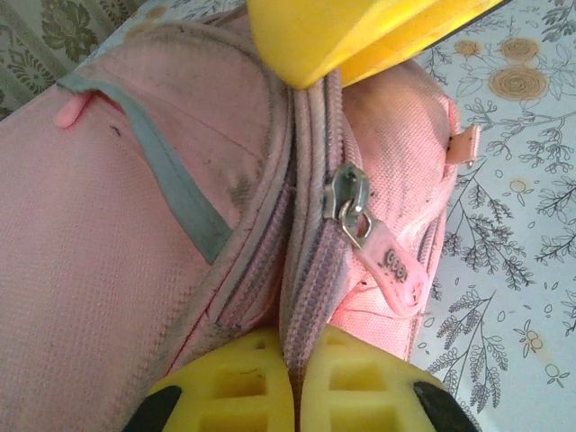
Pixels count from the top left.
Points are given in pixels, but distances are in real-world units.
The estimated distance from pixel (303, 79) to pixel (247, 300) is 4.8 centimetres.
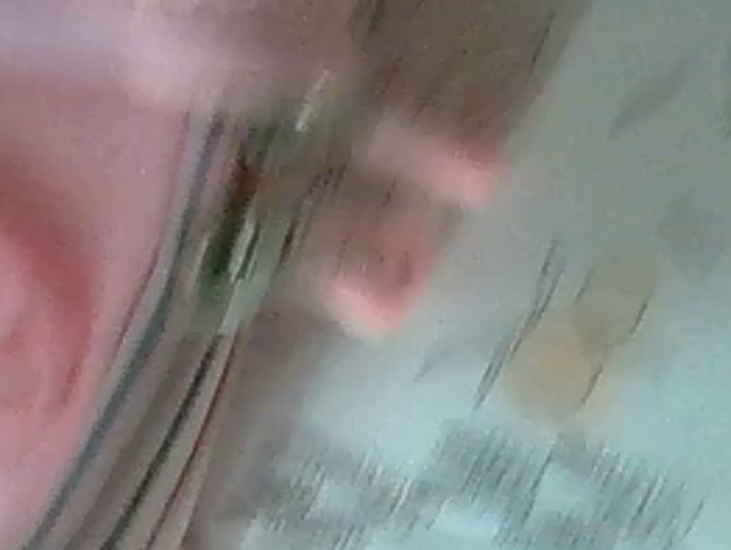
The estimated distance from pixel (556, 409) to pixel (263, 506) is 4.9 centimetres.
